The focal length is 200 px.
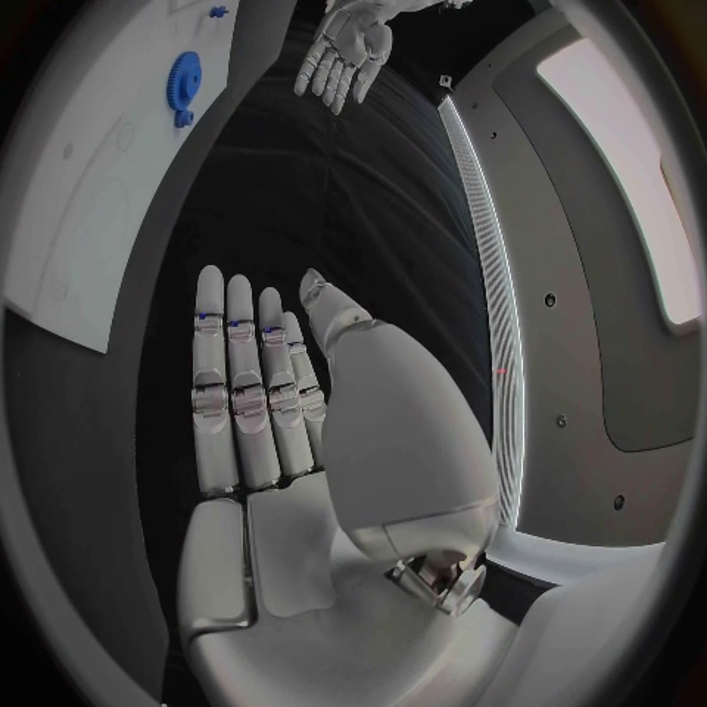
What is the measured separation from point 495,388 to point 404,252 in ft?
2.90

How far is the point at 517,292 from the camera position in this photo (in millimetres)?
1058

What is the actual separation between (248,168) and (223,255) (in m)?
0.28

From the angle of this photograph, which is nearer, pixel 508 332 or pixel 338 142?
pixel 338 142

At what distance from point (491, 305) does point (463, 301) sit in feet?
1.19

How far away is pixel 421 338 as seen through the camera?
31.10 inches

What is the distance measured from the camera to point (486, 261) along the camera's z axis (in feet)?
4.00

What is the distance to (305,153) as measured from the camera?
625 millimetres

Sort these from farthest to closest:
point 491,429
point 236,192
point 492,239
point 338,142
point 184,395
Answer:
1. point 492,239
2. point 491,429
3. point 338,142
4. point 236,192
5. point 184,395

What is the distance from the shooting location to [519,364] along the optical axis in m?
0.96

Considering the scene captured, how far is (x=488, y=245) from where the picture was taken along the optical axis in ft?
4.05

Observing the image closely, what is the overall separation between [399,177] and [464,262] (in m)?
0.59

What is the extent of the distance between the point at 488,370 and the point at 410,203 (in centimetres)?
92.8

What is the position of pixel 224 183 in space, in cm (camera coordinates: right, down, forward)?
(-38.8, -42.9, 47.2)

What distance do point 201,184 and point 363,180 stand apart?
2.103 ft

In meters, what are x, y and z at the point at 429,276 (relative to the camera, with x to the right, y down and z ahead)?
(0.389, -0.291, 0.877)

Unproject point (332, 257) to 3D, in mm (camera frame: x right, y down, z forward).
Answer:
(-50, -253, 630)

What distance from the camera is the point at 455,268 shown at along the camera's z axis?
102.4cm

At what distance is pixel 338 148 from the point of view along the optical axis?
712 millimetres

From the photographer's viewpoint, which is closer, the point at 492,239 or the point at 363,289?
the point at 363,289

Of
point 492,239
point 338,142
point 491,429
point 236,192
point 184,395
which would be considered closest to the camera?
point 184,395

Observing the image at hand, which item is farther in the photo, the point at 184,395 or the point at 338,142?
the point at 338,142

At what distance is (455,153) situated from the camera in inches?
58.46
